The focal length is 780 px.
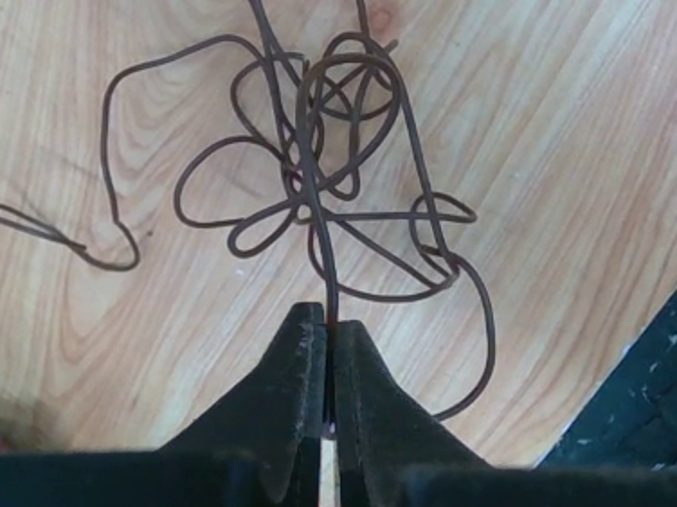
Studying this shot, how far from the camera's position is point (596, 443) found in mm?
275

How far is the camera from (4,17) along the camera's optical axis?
0.827ft

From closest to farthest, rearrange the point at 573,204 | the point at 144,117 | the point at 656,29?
the point at 656,29
the point at 573,204
the point at 144,117

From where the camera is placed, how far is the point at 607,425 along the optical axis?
27.2 cm

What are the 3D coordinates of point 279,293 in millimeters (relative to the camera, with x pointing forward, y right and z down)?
(264, -20, 13)

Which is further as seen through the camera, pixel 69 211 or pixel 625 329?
pixel 69 211

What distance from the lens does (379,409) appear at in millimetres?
96

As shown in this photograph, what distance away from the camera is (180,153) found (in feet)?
0.833

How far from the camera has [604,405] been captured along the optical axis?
26.8 cm

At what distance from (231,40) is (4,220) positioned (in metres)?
0.113

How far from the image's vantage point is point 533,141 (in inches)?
8.83

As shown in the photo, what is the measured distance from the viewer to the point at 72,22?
0.809 feet

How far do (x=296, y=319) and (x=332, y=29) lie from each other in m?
0.118

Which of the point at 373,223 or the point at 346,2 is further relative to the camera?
the point at 373,223

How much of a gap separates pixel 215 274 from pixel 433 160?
0.086m

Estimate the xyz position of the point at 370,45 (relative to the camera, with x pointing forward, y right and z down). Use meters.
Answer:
(0.226, 0.009, -0.061)

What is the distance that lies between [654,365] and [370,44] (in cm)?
14.2

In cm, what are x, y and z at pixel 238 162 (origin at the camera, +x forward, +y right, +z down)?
(25.0, -3.2, -2.9)

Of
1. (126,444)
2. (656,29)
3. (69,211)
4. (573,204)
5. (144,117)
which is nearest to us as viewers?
(656,29)

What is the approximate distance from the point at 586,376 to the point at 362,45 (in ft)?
0.408

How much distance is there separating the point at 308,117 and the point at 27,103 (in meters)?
0.100

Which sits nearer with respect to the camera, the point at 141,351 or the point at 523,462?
the point at 523,462

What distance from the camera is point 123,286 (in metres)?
0.279
